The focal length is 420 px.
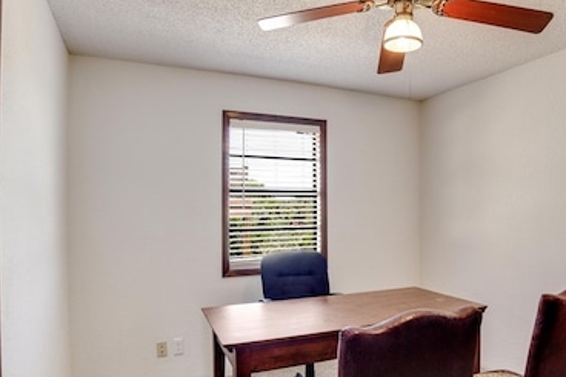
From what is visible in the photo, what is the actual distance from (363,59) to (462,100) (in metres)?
1.17

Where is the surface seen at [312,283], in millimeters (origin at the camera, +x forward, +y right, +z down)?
(3114, 241, 725)

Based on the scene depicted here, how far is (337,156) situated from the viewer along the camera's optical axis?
3.90m

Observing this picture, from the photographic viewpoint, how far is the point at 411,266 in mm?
4103

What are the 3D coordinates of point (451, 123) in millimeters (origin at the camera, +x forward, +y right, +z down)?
(3798, 1597, -604)

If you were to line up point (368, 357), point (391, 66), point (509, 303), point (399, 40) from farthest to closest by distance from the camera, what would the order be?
1. point (509, 303)
2. point (391, 66)
3. point (399, 40)
4. point (368, 357)

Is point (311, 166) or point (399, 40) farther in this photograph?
point (311, 166)

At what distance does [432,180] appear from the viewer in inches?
157

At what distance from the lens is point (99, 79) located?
3.30m

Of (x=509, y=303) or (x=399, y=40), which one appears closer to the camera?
(x=399, y=40)

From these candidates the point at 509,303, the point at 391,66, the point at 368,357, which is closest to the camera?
the point at 368,357

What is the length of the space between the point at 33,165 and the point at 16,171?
318mm

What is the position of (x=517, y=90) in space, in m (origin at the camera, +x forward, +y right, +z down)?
(3.10, 1.84, -0.77)

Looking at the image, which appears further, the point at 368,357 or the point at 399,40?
the point at 399,40

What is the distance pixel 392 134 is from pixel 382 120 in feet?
0.59

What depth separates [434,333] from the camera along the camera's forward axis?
1.22m

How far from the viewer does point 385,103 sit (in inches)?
162

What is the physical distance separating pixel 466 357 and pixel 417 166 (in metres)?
3.11

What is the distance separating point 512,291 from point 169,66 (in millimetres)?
3189

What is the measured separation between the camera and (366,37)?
2.73 m

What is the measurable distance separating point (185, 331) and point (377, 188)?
2146mm

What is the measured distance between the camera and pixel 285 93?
373 centimetres

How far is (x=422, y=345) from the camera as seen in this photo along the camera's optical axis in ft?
3.99
